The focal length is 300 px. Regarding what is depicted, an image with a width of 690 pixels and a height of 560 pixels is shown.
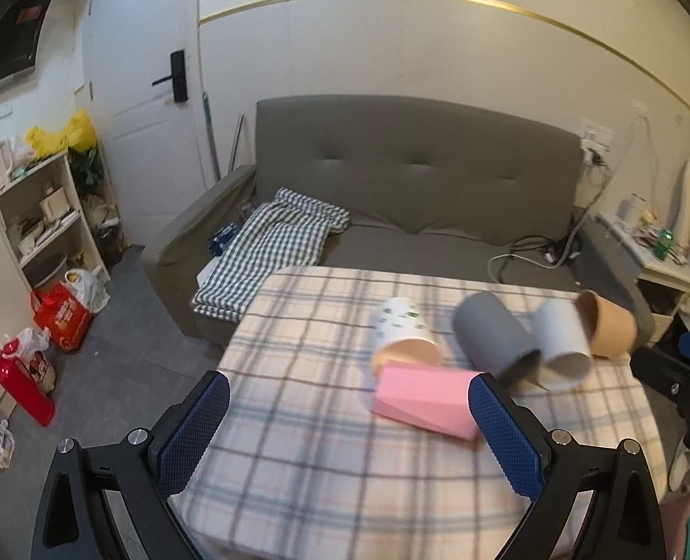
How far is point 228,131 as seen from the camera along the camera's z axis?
1022 mm

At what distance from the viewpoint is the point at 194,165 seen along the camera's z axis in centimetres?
117.1

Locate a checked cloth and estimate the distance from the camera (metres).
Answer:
(273, 246), 0.792 metres

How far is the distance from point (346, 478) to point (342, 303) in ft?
0.751

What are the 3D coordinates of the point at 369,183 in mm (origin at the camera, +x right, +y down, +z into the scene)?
(80, -314, 926)

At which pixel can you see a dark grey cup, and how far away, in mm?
(496, 335), 267 mm

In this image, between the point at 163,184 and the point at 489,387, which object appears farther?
the point at 163,184

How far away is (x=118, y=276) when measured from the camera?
4.385 feet

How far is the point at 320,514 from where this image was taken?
186 millimetres

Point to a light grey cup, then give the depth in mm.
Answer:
(563, 342), 249 mm

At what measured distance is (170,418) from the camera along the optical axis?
70mm

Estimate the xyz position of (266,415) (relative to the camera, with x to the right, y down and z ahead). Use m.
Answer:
(-0.078, 0.133, 0.263)

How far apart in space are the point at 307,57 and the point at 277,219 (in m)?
0.602

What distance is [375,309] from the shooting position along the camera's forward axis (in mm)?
386

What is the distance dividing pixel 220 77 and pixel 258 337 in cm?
109.9

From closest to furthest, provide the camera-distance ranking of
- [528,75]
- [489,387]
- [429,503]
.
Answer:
[489,387] < [429,503] < [528,75]

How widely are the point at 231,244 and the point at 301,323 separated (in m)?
0.516

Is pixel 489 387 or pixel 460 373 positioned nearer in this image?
pixel 489 387

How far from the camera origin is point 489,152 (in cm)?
78.9

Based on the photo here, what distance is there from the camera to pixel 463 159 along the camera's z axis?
0.823 meters

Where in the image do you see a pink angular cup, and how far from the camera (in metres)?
(426, 399), 0.225 metres

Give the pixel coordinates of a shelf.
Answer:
[47,217]

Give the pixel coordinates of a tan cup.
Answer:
(608,323)
